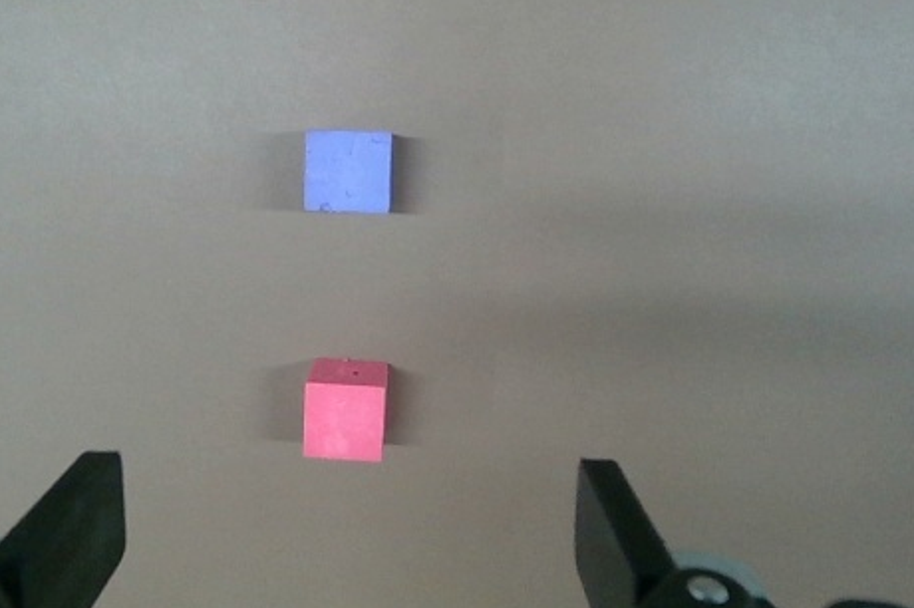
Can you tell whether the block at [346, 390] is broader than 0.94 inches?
yes
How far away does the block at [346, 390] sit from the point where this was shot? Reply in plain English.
22.7 inches or so.
